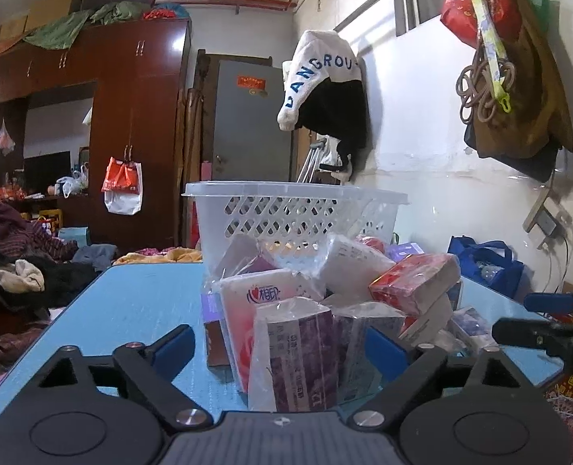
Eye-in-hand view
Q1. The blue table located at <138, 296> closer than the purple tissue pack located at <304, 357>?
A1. no

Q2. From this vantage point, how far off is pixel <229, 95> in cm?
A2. around 262.5 cm

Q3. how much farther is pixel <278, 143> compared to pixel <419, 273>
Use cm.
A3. around 265.0 cm

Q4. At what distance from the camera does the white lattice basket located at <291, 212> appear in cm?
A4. around 34.4 cm

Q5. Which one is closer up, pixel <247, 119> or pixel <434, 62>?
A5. pixel <434, 62>

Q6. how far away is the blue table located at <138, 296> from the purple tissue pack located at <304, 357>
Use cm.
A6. around 25.3 cm

